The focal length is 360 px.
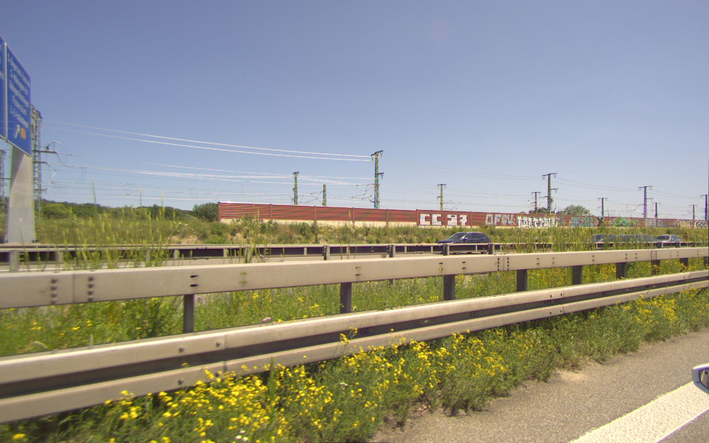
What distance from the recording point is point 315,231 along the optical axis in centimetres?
3344

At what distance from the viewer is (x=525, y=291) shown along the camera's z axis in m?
4.09

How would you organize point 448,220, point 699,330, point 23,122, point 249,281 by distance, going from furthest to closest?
point 448,220
point 23,122
point 699,330
point 249,281

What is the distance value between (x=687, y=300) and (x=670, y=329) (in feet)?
5.02

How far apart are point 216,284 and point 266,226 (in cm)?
3237

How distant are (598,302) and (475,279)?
179cm

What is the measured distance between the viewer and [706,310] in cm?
587

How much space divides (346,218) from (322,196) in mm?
21258

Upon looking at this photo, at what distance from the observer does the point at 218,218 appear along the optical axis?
34171 mm

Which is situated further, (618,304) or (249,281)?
(618,304)

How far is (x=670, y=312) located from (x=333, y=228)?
1335 inches

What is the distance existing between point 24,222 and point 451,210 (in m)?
44.4

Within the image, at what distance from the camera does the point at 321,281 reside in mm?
3053

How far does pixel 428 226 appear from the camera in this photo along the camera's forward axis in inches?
1829

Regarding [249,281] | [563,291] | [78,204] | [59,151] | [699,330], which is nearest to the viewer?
[249,281]

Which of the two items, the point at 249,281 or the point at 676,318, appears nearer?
the point at 249,281

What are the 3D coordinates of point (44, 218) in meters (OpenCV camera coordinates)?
(-22.68, -0.38, 26.35)

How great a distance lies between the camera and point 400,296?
15.7 feet

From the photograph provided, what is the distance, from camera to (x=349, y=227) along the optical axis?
39.2 m

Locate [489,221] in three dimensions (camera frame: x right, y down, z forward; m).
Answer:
(18.47, -0.37, 50.87)

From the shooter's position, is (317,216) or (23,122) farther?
(317,216)

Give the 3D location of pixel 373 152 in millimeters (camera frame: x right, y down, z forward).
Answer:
(2545, -10591, 55740)

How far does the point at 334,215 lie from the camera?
1618 inches
